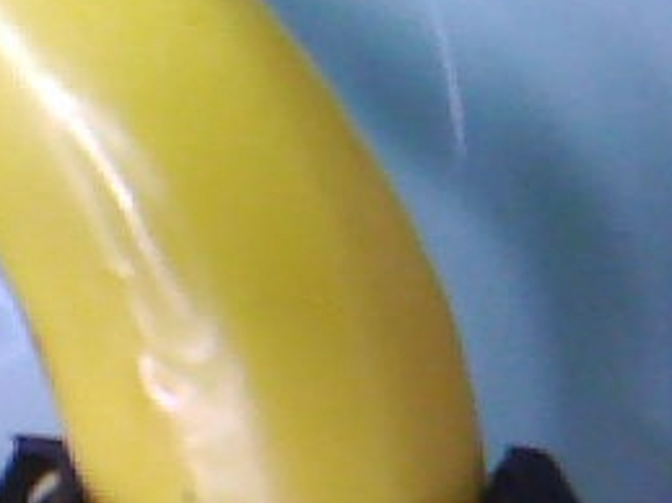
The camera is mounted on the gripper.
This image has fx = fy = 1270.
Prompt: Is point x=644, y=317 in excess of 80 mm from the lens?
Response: yes

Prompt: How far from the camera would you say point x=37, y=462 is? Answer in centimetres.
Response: The camera is 10.5 cm from point x=37, y=462.

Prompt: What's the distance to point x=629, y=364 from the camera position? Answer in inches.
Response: Maybe 6.7 in.

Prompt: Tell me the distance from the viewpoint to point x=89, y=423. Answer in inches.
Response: The camera is 3.7 in from point x=89, y=423.

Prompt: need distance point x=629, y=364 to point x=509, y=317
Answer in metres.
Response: It comes to 0.031 m.

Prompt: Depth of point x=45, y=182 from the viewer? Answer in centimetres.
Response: I'd say 8.8 cm.

